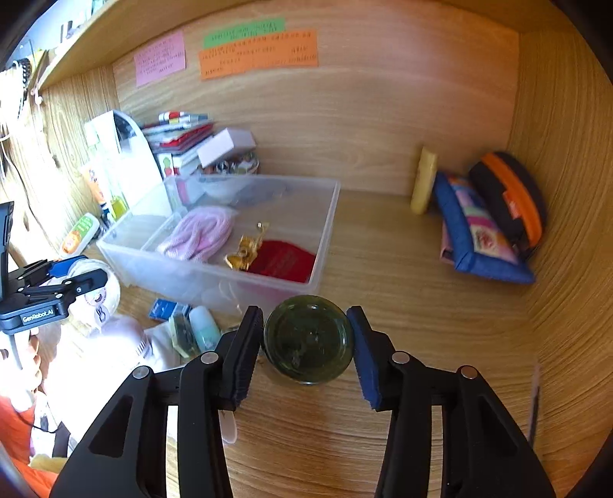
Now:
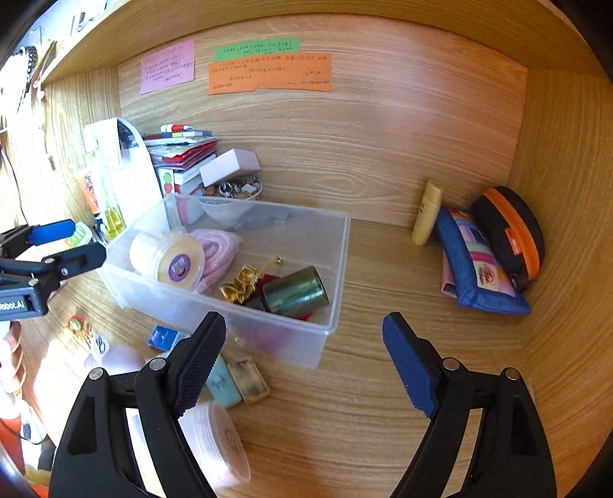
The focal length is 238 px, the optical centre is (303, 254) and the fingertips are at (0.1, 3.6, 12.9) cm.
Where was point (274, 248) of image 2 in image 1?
[271, 220]
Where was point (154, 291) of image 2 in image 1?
[157, 267]
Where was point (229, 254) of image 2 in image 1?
[227, 227]
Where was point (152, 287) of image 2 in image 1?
[156, 264]
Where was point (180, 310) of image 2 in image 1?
[180, 283]
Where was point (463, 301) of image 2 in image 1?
[460, 267]
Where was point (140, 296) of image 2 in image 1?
[143, 273]
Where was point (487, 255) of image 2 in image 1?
[486, 220]
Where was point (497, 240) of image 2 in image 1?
[496, 205]
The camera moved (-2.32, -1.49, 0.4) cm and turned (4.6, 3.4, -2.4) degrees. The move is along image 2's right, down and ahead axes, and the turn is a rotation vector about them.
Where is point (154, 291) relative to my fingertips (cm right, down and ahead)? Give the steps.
Match in image 1: (157, 267)
Lens distortion: too large to triangulate
Estimated depth ≈ 17.5 cm
Right of the camera ≈ -12.9 cm
Down from the camera ≈ 3.2 cm
From the fingertips = (right, down, depth) − fingertips = (-12.9, 3.2, 17.5) − (0.1, 3.6, 12.9) = (-13.0, -0.4, 4.6) cm
Between the fingers? no
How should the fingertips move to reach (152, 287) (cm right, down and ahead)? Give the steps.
Match in image 1: (156, 264)
Lens distortion: too large to triangulate
Estimated depth ≈ 17.1 cm
Right of the camera ≈ -12.8 cm
Down from the camera ≈ 2.8 cm
From the fingertips = (right, down, depth) − fingertips = (-12.8, 2.8, 17.1) − (0.1, 3.6, 12.9) = (-12.9, -0.8, 4.2) cm
Between the fingers? no
